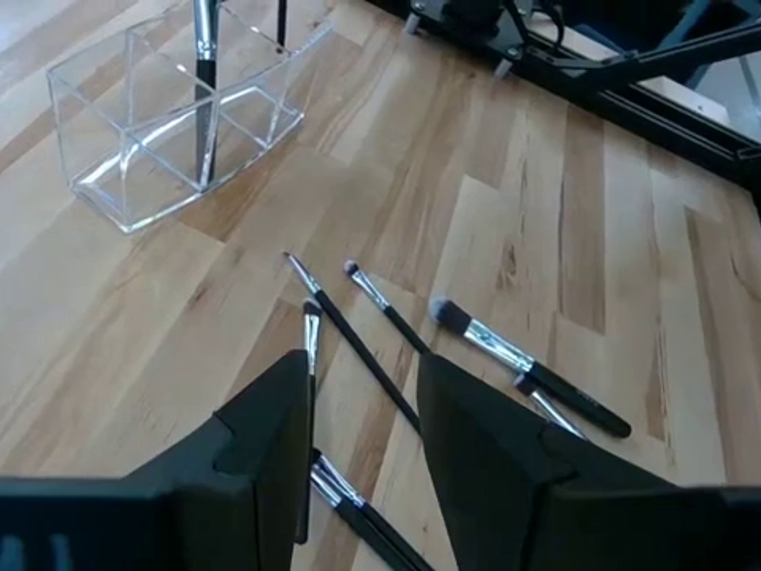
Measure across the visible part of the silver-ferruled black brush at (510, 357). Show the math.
Actual size ~ 14.6 cm
Endpoints: (431, 303), (627, 437)
Apparent size = sqrt((627 - 431)**2 + (437 - 303)**2) = 237 px
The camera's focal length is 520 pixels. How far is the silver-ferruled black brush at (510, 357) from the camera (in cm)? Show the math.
Depth = focal length * actual size / apparent size = 520 * 14.6 / 237 = 32.0 cm
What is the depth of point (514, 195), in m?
0.429
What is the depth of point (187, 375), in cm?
26.3
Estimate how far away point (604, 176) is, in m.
0.487
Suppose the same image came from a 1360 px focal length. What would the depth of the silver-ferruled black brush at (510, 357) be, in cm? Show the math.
Depth = focal length * actual size / apparent size = 1360 * 14.6 / 237 = 83.8 cm
